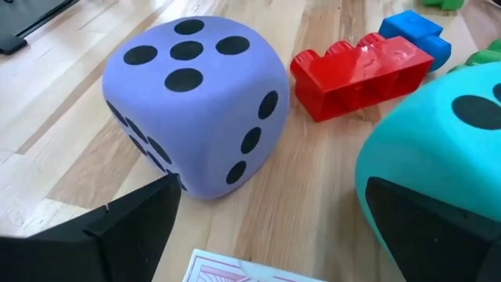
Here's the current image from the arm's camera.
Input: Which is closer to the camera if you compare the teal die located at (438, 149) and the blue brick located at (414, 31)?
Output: The teal die
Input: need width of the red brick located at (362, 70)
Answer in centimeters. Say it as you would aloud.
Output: Five centimetres
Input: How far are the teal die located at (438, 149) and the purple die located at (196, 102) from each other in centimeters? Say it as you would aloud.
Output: Nine centimetres
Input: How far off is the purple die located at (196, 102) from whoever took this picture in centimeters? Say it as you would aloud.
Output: Ten centimetres
